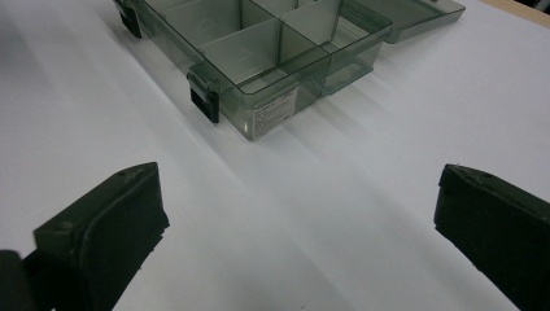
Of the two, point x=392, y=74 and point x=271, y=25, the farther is point x=392, y=74.
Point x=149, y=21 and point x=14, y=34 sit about 126 mm from each other.
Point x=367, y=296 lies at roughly 133 mm from the camera.
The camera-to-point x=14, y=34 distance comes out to 233 mm.
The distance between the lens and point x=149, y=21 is 206 mm.
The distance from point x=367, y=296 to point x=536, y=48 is 289 mm.
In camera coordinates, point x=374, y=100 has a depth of 210 mm.
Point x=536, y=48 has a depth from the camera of 261 mm.
